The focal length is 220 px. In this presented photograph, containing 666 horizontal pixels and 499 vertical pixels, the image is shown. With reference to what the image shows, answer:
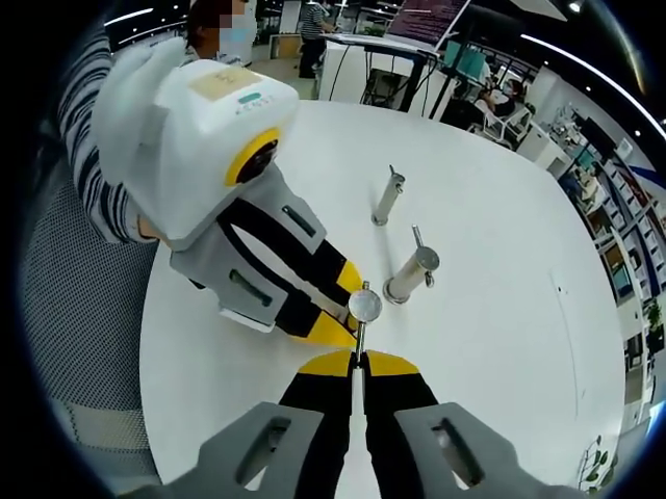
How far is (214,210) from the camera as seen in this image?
0.08 m

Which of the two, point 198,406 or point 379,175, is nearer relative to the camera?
point 198,406

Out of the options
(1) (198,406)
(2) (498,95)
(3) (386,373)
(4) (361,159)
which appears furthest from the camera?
(2) (498,95)

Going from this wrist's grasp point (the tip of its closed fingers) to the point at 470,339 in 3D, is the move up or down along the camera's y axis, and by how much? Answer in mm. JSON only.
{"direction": "down", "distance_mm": 24}

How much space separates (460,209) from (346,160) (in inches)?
7.02

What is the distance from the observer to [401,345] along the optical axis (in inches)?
6.85

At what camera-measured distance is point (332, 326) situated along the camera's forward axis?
0.420 feet

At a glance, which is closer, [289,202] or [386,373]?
[386,373]

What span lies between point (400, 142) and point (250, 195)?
327mm

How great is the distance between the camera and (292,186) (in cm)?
24.8

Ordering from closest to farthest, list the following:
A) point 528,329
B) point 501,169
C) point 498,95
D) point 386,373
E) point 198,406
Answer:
point 386,373
point 198,406
point 528,329
point 501,169
point 498,95

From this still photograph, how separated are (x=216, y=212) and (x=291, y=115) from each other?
0.182ft

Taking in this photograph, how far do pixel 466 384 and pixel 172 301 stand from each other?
28.8cm

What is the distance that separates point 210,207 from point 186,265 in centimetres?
3.6

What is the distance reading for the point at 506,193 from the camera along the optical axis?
350 millimetres

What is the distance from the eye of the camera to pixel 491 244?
260 mm

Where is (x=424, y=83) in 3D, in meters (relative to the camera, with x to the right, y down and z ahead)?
(0.659, -1.446, 1.358)

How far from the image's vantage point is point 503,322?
0.656 ft

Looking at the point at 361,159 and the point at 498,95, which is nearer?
the point at 361,159

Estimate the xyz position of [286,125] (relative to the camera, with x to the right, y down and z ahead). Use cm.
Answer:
(-2.2, -4.7, 6.8)

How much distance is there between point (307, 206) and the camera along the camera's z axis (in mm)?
139

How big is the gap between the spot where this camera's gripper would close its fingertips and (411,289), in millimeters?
75

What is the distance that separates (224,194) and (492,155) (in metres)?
0.62

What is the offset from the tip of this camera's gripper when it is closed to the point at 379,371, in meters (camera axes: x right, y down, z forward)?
(0.011, -0.010, -0.039)

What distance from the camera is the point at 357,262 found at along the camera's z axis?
210 millimetres

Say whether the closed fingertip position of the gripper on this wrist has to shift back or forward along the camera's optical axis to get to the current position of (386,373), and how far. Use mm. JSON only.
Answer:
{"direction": "back", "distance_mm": 42}

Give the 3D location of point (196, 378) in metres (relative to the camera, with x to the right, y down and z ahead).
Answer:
(-0.123, 0.102, 0.127)
